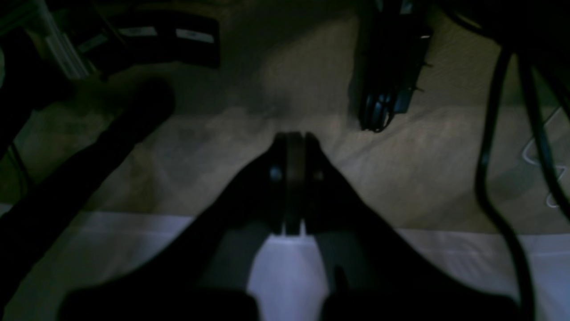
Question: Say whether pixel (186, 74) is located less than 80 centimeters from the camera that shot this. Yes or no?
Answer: Yes

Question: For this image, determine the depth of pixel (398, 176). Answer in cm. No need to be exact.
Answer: Approx. 73 centimeters

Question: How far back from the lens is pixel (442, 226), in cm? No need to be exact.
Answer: Approx. 87 centimeters

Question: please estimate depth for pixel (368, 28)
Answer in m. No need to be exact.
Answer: Approx. 0.48 meters

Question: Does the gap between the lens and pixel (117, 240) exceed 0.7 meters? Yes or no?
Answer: Yes

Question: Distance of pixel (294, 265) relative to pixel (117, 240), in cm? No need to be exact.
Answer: Approx. 66 centimeters

